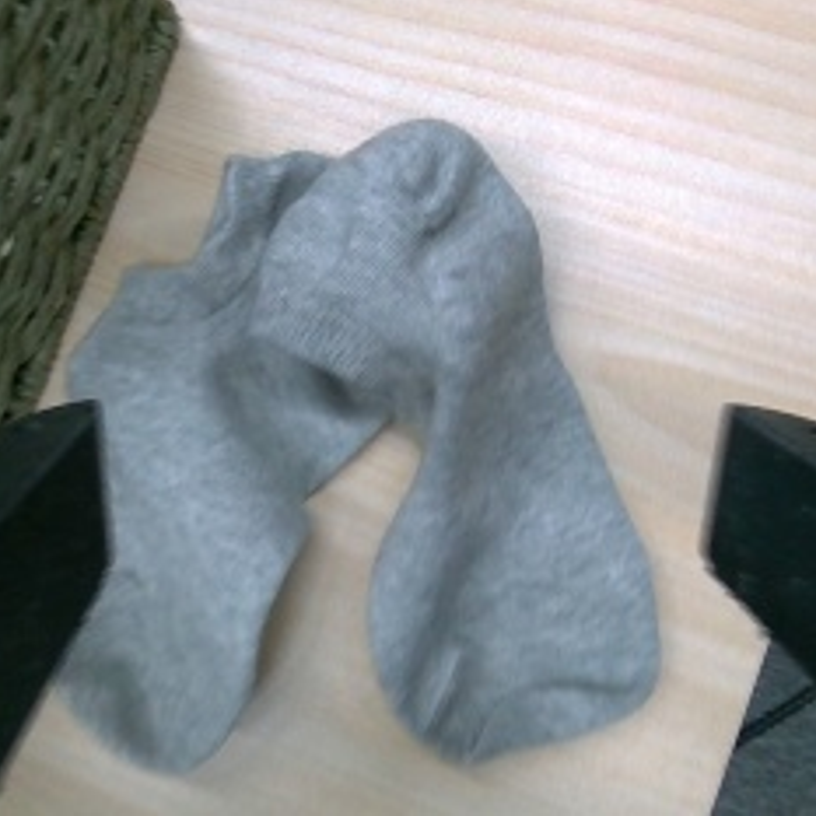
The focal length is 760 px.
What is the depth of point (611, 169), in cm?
19.1
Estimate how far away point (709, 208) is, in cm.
18.7
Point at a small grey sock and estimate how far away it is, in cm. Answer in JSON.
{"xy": [513, 597], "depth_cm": 18.6}
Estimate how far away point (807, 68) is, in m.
0.19
